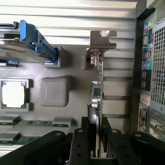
Going straight from the spot at (8, 93) to the grey parts tray at (77, 103) covers 13.4 centimetres.
In camera coordinates, the grey parts tray at (77, 103) has a depth of 27.6 centimetres.
From the lens, the spot at (20, 40) is about 12.0 centimetres away.
The distance from the camera to the spot at (8, 93) is 26.0 centimetres.
